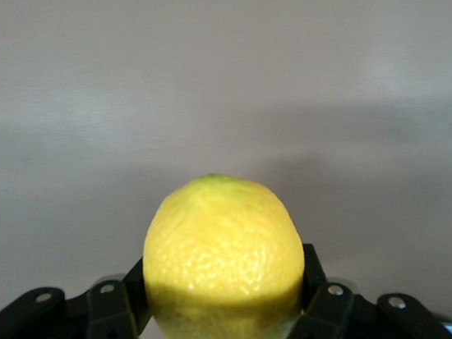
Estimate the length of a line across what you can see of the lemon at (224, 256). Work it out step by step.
Real size ≈ 6.0 cm
Opposite edges: (143, 256), (302, 256)
Apparent size = 302 − 143 = 159 px
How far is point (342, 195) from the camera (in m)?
0.230
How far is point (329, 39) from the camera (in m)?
0.222
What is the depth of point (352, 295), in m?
0.111
